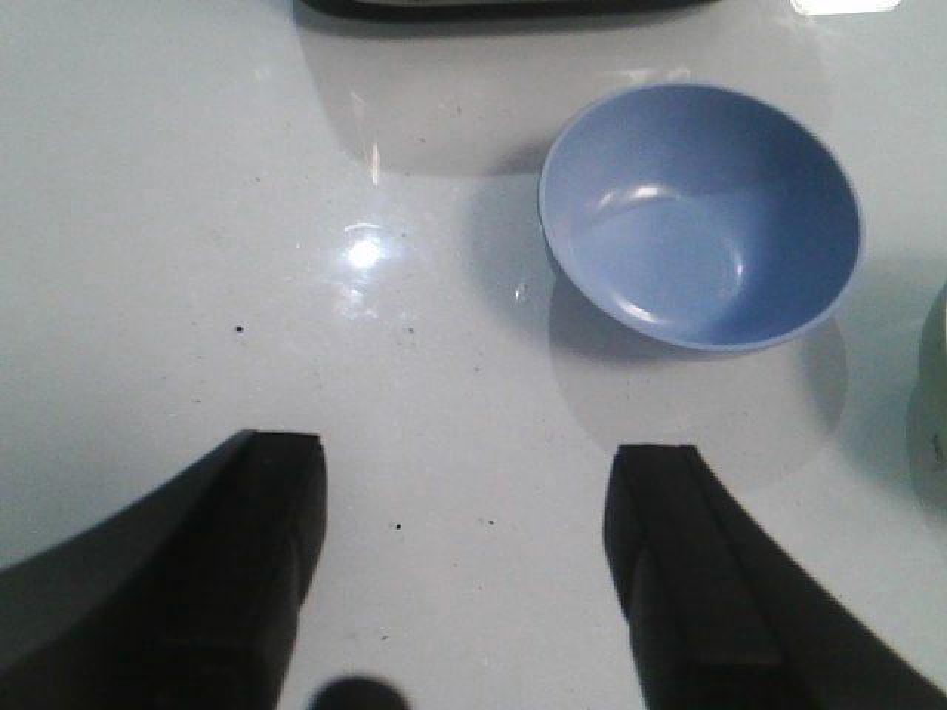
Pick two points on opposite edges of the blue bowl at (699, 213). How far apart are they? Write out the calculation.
Physical size: about 13.2 cm
Edges: (555, 143), (846, 289)
Size in pixels = sqrt((846 - 555)^2 + (289 - 143)^2) = 326 px
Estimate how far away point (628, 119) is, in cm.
33.3
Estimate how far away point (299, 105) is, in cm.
39.0
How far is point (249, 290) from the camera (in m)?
0.342
